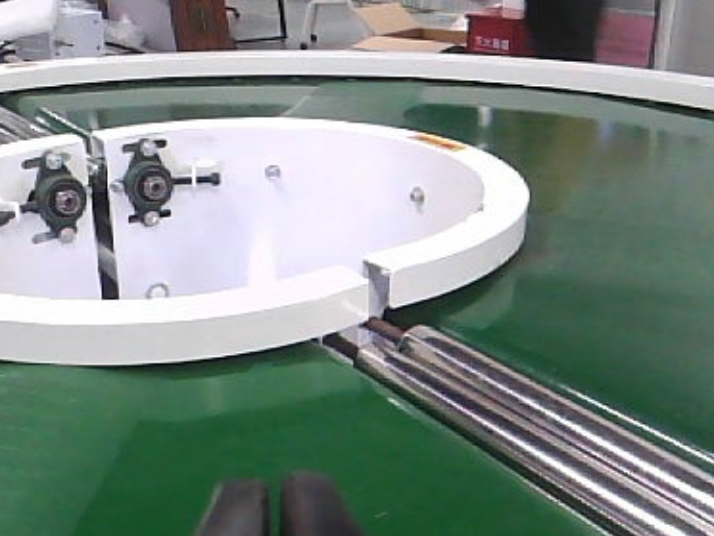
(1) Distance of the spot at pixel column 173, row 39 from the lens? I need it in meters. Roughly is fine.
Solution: 2.12 meters
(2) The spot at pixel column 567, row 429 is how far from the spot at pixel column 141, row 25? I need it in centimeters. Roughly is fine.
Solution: 190 centimeters
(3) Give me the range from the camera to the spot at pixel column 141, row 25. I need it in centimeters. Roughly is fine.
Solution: 224 centimeters
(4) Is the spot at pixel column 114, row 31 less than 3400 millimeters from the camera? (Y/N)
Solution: Y
